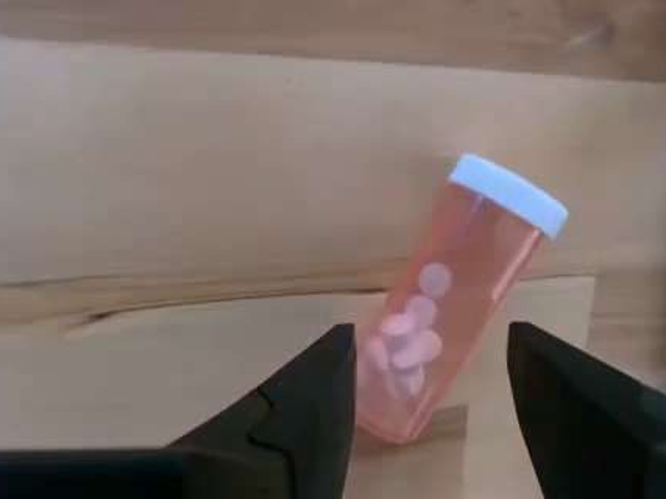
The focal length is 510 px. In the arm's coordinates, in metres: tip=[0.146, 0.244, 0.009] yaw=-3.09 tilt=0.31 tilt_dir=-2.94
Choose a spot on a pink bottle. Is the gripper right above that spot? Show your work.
Pink bottle: pixel (448, 312)
Spot straight below the gripper: (420, 318)
Gap right in the picture ≈ 0.007 m
Gap up in the picture ≈ 0.001 m
Picture right, in the arm's axes = (cos(yaw), sin(yaw)) = (cos(-3.09), sin(-3.09)) = (-0.999, -0.052)
Picture up, in the arm's axes = (-sin(yaw), cos(yaw)) = (0.052, -0.999)
Move = gap right * picture right + gap up * picture up = 0.007 * (-0.999, -0.052) + 0.001 * (0.052, -0.999) = (-0.007, -0.001) m
Target = tip + move = (0.146, 0.244) + (-0.007, -0.001) = (0.139, 0.243) m
Length of the move = sqrt((-0.007)^2 + (-0.001)^2) = 0.007 m
Lined up (within 0.02 m)? 0.007 < 0.02, so yes
